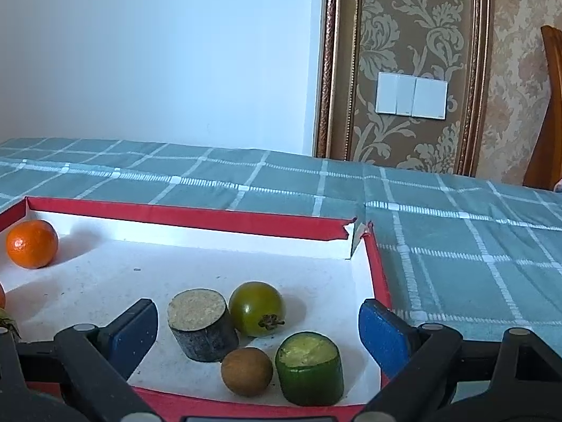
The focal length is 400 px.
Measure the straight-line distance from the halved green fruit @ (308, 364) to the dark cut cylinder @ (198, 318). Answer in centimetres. approx. 6cm
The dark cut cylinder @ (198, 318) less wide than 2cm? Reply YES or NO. NO
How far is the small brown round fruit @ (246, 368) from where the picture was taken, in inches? approx. 7in
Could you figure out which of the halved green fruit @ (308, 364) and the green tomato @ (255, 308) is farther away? the green tomato
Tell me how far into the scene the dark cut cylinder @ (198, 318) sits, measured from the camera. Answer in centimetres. approx. 21cm
